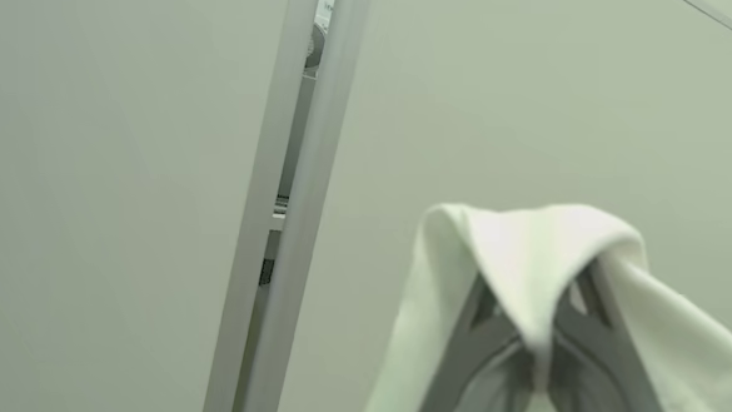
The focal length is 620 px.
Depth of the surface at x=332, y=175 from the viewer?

29.0 inches

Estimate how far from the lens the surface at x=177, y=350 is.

27.7 inches

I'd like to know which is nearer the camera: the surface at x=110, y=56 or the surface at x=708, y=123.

the surface at x=110, y=56

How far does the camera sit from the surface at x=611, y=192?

36.1 inches

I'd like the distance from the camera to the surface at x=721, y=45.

38.1 inches

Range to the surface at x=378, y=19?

28.7 inches

